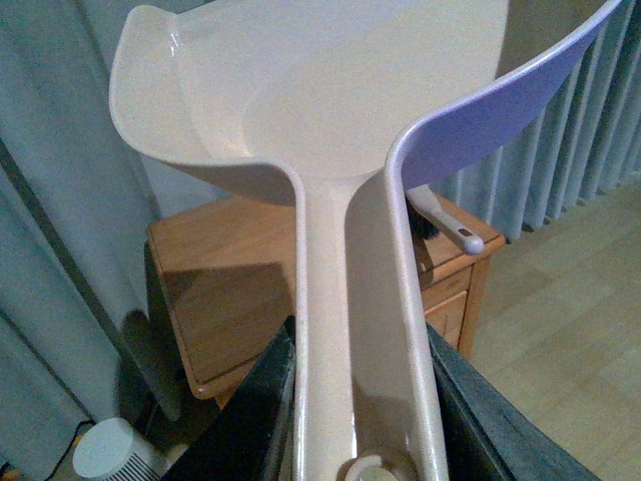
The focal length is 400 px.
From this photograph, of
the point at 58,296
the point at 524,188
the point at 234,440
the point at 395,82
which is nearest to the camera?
the point at 234,440

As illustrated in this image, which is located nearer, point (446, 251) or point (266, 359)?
point (266, 359)

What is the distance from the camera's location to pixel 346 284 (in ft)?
0.341

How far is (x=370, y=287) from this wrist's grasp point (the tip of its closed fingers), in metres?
0.014

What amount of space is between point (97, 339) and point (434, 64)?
810mm

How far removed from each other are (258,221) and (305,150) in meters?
0.523

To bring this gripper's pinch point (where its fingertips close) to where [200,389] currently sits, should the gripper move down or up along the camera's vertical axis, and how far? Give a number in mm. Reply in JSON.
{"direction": "down", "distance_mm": 145}

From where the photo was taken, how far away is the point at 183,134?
0.207 metres

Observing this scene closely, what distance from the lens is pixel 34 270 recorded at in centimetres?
65.4

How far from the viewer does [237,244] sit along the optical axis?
2.190ft

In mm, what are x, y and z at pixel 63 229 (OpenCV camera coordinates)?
(-387, -24, 599)

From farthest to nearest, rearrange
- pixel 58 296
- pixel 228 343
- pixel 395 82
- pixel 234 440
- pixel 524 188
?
pixel 524 188
pixel 58 296
pixel 228 343
pixel 395 82
pixel 234 440

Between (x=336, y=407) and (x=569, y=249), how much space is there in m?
1.417

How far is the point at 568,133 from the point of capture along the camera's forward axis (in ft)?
3.920

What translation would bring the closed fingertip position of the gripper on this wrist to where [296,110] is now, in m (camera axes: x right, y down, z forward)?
(-0.021, -0.094, 0.114)

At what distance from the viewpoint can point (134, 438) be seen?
75.3cm

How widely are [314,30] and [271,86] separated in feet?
0.137

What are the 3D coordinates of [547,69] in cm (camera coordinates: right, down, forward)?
(5.4, -4.2, 9.5)

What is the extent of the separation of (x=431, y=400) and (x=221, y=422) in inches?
1.45

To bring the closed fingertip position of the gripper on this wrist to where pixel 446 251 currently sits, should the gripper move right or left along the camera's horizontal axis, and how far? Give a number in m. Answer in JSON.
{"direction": "right", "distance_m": 0.180}

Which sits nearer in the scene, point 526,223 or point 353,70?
point 353,70

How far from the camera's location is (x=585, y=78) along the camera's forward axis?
1.087m

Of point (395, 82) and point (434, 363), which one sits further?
point (395, 82)

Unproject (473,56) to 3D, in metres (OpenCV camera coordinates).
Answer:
(0.072, -0.088, 0.185)

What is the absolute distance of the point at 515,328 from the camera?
3.456 feet

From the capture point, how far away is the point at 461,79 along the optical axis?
0.603 feet

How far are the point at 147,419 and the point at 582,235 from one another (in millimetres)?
1384
